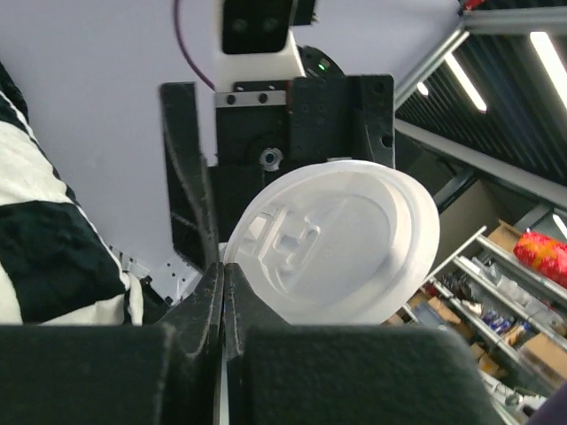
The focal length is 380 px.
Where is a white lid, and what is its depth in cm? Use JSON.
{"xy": [332, 245], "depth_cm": 16.6}
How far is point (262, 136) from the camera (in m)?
0.248
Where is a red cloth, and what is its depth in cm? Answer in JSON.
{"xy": [564, 263], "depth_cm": 301.4}
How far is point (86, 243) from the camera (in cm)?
51.5
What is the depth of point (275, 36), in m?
0.231
